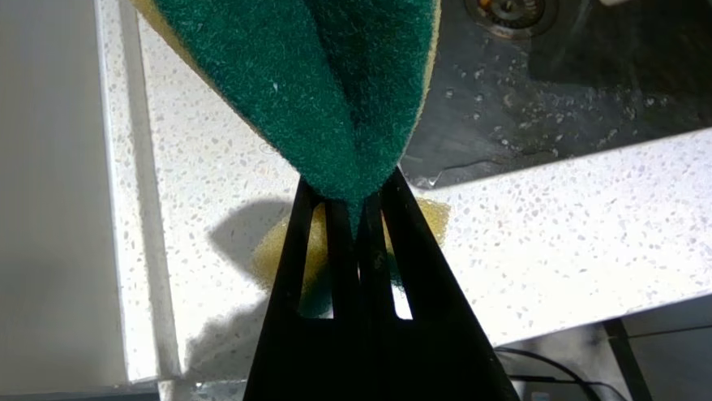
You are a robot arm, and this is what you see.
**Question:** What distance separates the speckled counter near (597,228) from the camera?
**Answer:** Around 34.5 cm

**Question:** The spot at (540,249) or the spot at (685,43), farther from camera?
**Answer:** The spot at (685,43)

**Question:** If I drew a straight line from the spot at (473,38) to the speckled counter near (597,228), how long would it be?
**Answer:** Around 37.9 cm

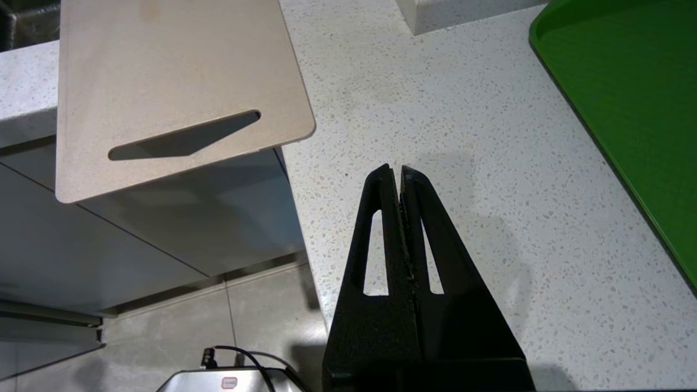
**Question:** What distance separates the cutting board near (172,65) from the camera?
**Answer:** Around 41.1 cm

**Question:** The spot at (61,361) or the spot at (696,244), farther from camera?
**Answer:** The spot at (61,361)

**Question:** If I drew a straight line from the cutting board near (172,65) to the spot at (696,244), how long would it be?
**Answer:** Around 51.7 cm

